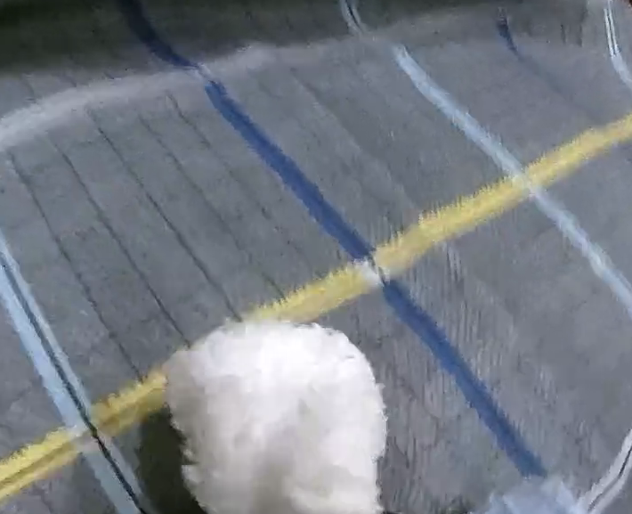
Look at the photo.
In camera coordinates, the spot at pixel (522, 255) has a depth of 0.207 m.
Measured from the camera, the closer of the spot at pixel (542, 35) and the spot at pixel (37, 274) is the spot at pixel (37, 274).
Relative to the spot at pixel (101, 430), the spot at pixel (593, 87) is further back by 0.189 m.
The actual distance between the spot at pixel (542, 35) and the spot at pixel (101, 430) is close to 0.347 m.
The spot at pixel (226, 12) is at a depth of 0.225 m.
